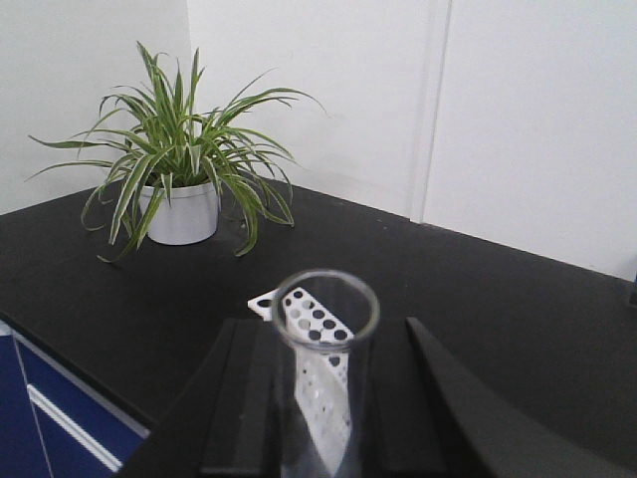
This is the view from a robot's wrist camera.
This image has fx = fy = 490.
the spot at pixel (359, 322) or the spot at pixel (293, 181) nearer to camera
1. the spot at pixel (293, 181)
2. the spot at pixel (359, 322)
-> 2
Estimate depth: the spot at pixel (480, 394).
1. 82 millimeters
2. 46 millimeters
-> 1
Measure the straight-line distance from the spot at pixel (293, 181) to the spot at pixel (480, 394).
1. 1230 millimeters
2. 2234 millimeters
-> 1
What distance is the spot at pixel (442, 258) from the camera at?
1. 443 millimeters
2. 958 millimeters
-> 2
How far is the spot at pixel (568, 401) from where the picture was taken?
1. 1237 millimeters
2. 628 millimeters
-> 2
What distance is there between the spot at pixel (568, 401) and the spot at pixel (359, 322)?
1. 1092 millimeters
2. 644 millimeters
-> 2
